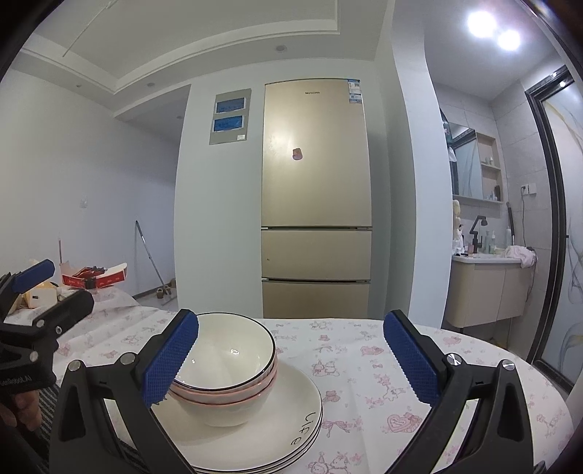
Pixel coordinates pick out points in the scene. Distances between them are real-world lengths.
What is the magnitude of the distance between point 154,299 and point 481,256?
11.542 ft

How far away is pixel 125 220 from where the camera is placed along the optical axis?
2273 mm

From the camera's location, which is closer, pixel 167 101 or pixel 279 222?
pixel 279 222

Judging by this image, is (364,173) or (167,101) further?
(167,101)

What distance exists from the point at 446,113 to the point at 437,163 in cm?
88.8

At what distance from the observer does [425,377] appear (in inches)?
2.47

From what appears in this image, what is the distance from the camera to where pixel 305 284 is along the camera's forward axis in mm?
1028

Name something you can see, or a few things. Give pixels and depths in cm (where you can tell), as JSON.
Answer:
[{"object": "gold fridge", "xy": [316, 197], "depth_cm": 99.5}, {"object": "bowls", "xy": [226, 368]}, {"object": "plates", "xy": [277, 430], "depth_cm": 18.2}, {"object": "washbasin cabinet", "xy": [488, 292]}]

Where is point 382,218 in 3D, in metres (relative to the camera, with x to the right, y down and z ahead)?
(0.634, -0.187, 1.461)

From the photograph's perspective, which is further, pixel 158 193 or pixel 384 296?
pixel 158 193

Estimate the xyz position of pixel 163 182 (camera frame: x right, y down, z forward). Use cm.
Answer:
(-196.3, -96.9, 294.6)

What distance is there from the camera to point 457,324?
1.007 m

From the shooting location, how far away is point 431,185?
970 mm

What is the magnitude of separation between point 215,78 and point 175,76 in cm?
43.6

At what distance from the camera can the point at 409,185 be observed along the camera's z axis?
1.068 metres

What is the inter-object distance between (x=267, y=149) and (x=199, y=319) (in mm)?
962

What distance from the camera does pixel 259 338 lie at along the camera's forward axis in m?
0.216

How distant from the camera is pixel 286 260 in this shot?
1.036 meters
